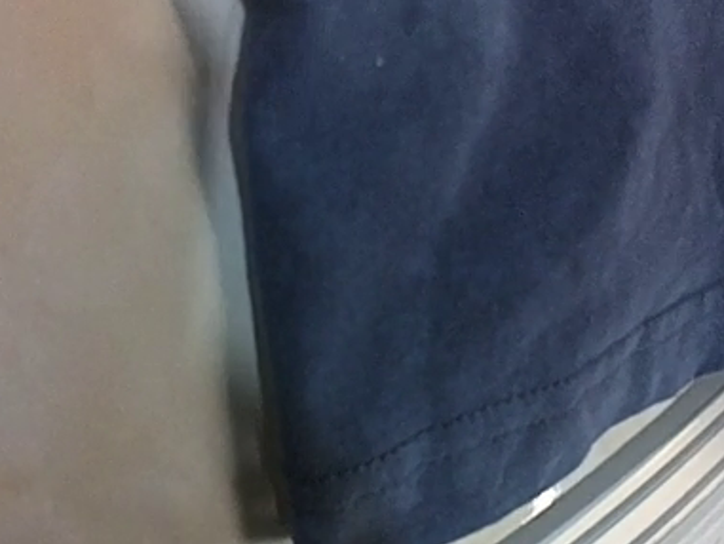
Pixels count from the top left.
does pixel 519,425 exceed 70 millimetres in distance from the camera yes
does pixel 614,185 exceed 60 millimetres in distance from the camera yes
does pixel 464,446 exceed 60 millimetres in distance from the camera yes
does pixel 16,164 exceed 140 millimetres in distance from the camera no
does pixel 531,33 exceed 190 millimetres in distance from the camera no
